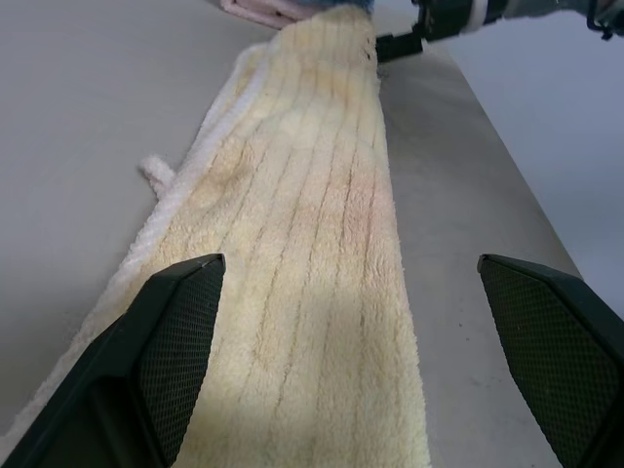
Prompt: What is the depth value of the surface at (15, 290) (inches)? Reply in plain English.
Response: The surface at (15, 290) is at a depth of 5.0 in.

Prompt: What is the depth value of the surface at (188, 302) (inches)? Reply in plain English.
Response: The surface at (188, 302) is at a depth of 3.1 in.

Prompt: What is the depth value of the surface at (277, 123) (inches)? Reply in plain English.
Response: The surface at (277, 123) is at a depth of 8.7 in.

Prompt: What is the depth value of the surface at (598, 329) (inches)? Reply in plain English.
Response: The surface at (598, 329) is at a depth of 2.5 in.

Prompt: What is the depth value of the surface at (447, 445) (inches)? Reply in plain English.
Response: The surface at (447, 445) is at a depth of 5.3 in.

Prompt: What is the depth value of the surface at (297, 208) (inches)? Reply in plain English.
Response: The surface at (297, 208) is at a depth of 7.0 in.

